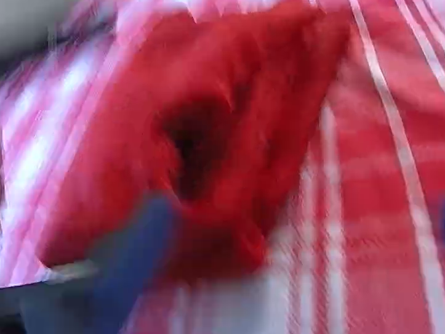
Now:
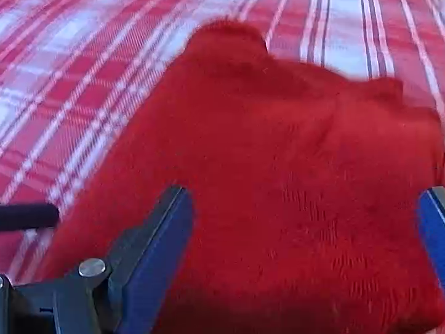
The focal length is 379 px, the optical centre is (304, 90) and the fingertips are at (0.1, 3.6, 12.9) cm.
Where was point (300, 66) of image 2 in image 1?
[218, 20]
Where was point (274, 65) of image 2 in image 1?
[195, 29]
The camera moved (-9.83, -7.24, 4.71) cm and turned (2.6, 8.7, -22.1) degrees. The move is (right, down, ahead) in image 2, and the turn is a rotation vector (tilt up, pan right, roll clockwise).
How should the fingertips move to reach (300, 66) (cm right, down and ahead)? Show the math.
Same point in image 1: (218, 20)
Lens distortion: small
With the camera's turn undone = (218, 20) rotated by (-2.6, -8.7, 22.1) degrees = (189, -4)
Disparity in x = 189 - 300 = -111 px
Pixels from centre = 189 - 304 = -115 px
Depth = (focal length * move right - pixels from centre * move ahead) / disparity = (379 * (-9.83) - (-115) * 4.71) / (-111) = (-3725.57 - (-541.65)) / (-111) = -3183.92 / (-111) = 28.7 cm
Right of the camera = (x - centre x) * depth / focal length = (300 - 304) * 28.7 / 379 = -0.3 cm
Down from the camera = (y - centre y) * depth / focal length = (66 - 90) * 28.7 / 379 = -1.8 cm
From the fingertips = (right, down, depth) - fingertips = (-0.3, -1.8, 28.7) - (0.1, 3.6, 12.9) = (-0.4, -5.4, 15.8) cm
Between the fingers? no
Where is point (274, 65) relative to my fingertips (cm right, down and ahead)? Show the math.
Same point in image 1: (195, 29)
Lens distortion: small
With the camera's turn undone = (195, 29) rotated by (-2.6, -8.7, 22.1) degrees = (162, -6)
Disparity in x = 162 - 274 = -112 px
Pixels from centre = 162 - 304 = -142 px
Depth = (focal length * move right - pixels from centre * move ahead) / disparity = (379 * (-9.83) - (-142) * 4.71) / (-112) = (-3725.57 - (-668.82)) / (-112) = -3056.75 / (-112) = 27.3 cm
Right of the camera = (x - centre x) * depth / focal length = (274 - 304) * 27.3 / 379 = -2.2 cm
Down from the camera = (y - centre y) * depth / focal length = (65 - 90) * 27.3 / 379 = -1.8 cm
From the fingertips = (right, down, depth) - fingertips = (-2.2, -1.8, 27.3) - (0.1, 3.6, 12.9) = (-2.3, -5.4, 14.4) cm
Between the fingers? no
